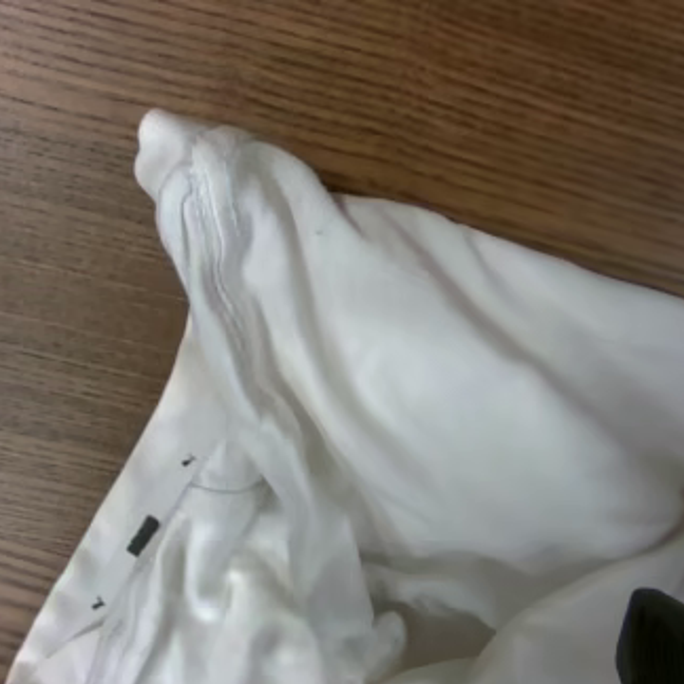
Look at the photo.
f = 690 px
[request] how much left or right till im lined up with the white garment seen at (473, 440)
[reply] 47 millimetres right.
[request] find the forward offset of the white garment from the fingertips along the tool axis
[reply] 83 millimetres.
